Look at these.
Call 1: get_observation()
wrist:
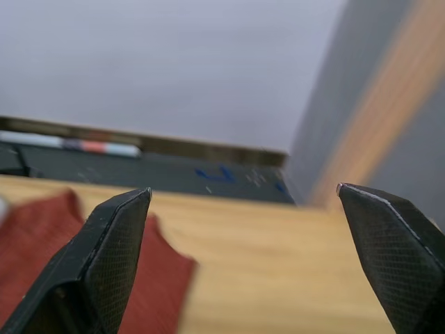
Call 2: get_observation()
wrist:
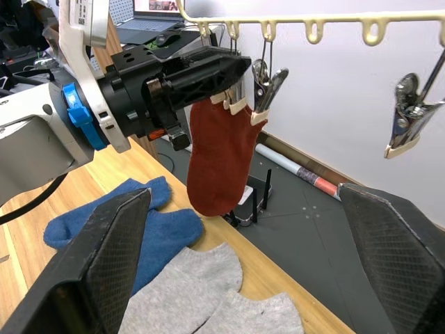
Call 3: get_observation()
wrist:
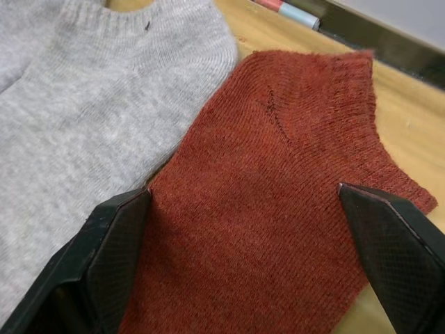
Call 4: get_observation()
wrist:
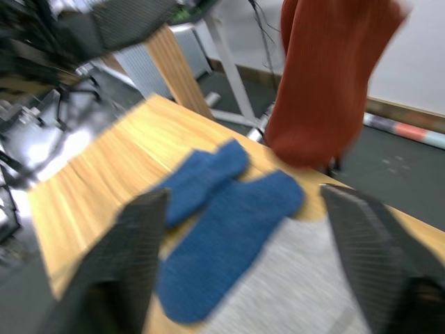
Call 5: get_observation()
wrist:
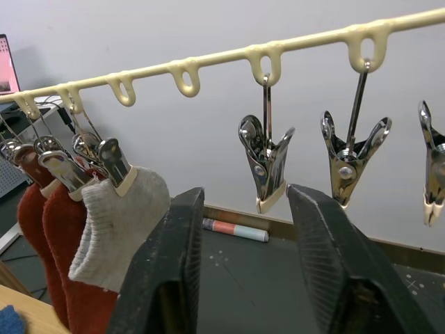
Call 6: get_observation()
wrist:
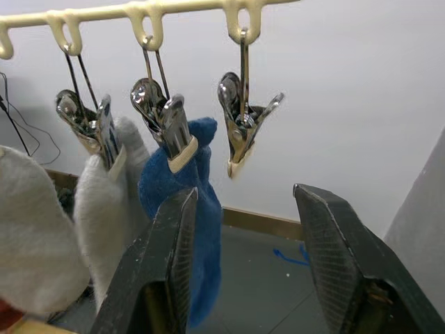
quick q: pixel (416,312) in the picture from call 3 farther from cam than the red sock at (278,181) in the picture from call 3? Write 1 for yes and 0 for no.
0
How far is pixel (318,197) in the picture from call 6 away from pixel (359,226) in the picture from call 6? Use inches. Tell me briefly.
Best guess: 0.6 inches.
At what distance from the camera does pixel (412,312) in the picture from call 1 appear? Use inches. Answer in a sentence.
The camera is 2.5 inches from pixel (412,312) in the picture from call 1.
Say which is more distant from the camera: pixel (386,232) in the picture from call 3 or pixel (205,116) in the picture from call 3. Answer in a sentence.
The more distant is pixel (205,116) in the picture from call 3.
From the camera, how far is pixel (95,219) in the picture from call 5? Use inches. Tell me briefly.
Looks like 6.5 inches.
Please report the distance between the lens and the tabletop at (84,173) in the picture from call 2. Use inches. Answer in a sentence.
The camera is 18.6 inches from the tabletop at (84,173) in the picture from call 2.
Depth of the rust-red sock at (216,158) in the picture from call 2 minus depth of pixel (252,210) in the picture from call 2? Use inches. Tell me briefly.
That's about -29.2 inches.
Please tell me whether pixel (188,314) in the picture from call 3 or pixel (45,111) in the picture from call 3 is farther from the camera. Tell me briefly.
Farther: pixel (45,111) in the picture from call 3
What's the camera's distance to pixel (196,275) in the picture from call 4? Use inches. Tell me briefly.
9.5 inches or so.
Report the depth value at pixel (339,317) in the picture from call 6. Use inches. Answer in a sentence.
Pixel (339,317) in the picture from call 6 sits about 2.7 inches away.
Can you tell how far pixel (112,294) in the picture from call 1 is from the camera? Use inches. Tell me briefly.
2.7 inches from the camera.
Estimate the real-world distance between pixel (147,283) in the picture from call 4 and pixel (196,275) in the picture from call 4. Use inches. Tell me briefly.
It's about 7.0 inches.
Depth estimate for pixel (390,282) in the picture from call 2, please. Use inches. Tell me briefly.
The depth is 2.9 inches.
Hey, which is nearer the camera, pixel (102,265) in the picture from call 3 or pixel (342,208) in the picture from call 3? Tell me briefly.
Pixel (102,265) in the picture from call 3, it seems.
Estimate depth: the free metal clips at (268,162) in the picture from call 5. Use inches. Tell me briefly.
5.8 inches from the camera.
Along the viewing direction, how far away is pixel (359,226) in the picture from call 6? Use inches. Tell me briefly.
Maybe 2.8 inches.
